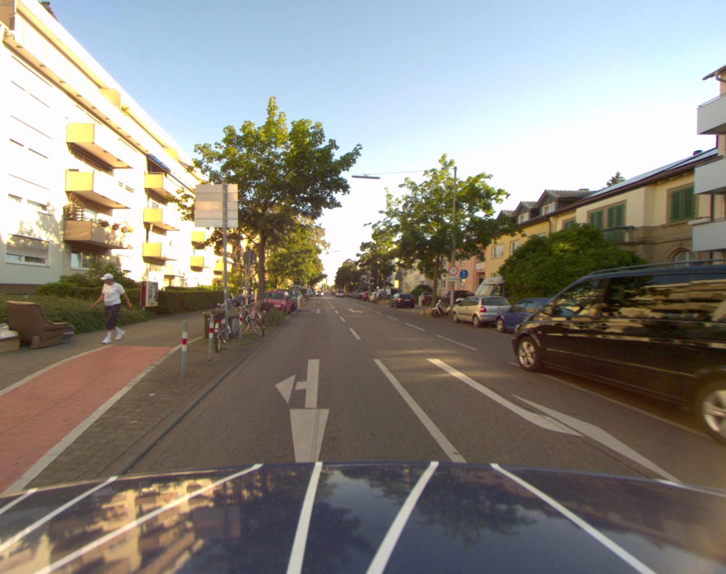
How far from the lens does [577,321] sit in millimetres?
5855

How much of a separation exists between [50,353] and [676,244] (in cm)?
2721

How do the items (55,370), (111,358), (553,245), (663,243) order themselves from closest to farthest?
(55,370) → (111,358) → (553,245) → (663,243)

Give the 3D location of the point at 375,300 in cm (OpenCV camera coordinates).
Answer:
(135, 187, 4681)

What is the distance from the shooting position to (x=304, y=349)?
9.15 meters

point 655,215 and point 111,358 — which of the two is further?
point 655,215

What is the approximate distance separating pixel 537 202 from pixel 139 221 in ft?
116

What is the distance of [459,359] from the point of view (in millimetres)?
8529

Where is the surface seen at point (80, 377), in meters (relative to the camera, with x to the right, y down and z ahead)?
(-4.83, 1.54, 5.22)

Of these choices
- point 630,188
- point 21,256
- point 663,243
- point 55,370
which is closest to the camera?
point 55,370

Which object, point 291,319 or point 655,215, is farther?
point 655,215

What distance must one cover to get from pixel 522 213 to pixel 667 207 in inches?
588

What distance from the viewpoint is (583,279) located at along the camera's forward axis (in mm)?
17878

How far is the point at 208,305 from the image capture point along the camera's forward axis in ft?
64.1

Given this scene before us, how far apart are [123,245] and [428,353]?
2047 cm

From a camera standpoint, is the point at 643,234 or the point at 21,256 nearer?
the point at 21,256

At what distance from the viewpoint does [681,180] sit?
20427 mm

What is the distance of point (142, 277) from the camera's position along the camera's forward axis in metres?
25.0

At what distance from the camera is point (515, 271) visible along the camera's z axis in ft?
71.1

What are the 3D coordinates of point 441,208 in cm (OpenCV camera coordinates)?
(491, -507, 2320)

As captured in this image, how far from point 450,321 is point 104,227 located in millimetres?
20597

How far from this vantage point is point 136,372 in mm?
5812

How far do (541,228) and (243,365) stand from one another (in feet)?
101
